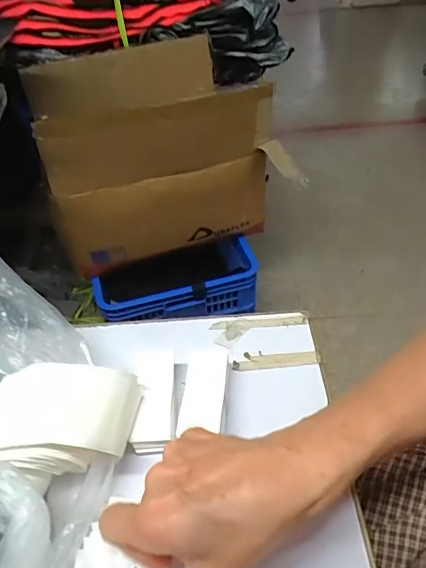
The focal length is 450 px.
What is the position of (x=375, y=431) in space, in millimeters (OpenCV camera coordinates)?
(92, 83, 255)

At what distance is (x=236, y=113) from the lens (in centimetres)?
94.7

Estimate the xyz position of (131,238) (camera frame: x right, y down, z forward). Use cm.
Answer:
(-18.7, -10.4, 103.2)

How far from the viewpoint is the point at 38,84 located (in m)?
1.156

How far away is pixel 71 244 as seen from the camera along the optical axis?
3.508 ft

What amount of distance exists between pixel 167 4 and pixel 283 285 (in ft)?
2.843

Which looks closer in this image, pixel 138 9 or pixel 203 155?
pixel 203 155

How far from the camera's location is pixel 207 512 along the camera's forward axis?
23.3cm

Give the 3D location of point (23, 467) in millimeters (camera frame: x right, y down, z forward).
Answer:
(-119, 115, 283)

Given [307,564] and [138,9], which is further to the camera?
[138,9]

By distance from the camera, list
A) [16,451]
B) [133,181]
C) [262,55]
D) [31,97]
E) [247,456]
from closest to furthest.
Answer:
[247,456], [16,451], [133,181], [31,97], [262,55]

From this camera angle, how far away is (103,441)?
296 mm

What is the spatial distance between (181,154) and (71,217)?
0.282m

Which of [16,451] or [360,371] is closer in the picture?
[16,451]

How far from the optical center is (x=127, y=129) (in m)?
0.897

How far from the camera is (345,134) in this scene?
2.052 meters

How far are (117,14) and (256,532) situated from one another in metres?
1.338

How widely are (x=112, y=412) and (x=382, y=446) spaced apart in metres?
0.174

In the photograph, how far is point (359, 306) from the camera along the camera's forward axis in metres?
1.421

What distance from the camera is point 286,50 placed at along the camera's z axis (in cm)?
134.3

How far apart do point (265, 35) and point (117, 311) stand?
0.907 m

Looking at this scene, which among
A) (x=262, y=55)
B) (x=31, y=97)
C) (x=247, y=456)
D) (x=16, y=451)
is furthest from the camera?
(x=262, y=55)

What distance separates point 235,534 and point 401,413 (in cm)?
11.5
